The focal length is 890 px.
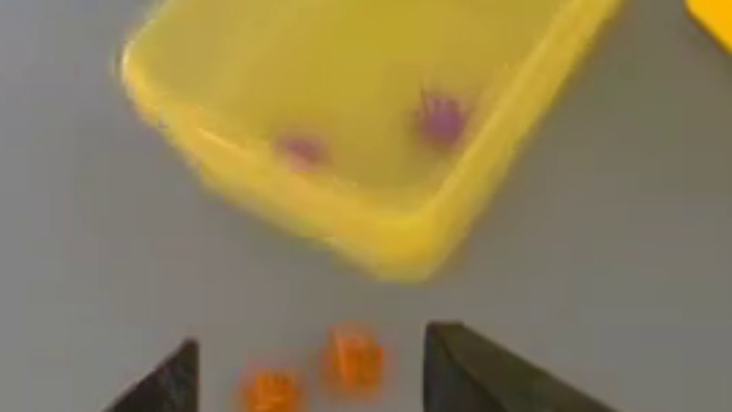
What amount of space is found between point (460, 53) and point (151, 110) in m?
0.131

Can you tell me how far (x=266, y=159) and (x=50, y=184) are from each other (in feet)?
0.416

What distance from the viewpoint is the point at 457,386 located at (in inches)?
3.74

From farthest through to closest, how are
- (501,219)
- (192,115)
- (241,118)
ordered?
(241,118), (501,219), (192,115)

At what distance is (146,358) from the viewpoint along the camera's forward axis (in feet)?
1.016

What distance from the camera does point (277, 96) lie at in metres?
0.360

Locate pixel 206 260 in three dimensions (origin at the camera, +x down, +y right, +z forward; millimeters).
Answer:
(20, -60, 327)

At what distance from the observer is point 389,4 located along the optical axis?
0.378 metres

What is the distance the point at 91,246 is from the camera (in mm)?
334

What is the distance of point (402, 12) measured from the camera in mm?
376

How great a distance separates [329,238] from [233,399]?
6.6cm

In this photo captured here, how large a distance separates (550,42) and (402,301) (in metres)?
0.098

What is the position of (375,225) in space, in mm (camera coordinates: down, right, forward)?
(6, 2, 268)

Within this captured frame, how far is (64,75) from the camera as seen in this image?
0.378 m

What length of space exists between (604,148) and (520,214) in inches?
1.59

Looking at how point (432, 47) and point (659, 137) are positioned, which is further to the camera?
point (432, 47)

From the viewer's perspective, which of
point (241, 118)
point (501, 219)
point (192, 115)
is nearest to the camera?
point (192, 115)

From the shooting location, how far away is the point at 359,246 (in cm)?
30.4

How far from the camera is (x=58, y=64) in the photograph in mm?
382

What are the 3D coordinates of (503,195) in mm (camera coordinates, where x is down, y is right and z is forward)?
(-4, 48, 331)

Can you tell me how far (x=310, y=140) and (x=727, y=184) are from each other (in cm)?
14.6

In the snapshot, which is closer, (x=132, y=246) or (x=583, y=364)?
(x=583, y=364)

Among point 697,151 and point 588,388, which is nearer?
point 588,388
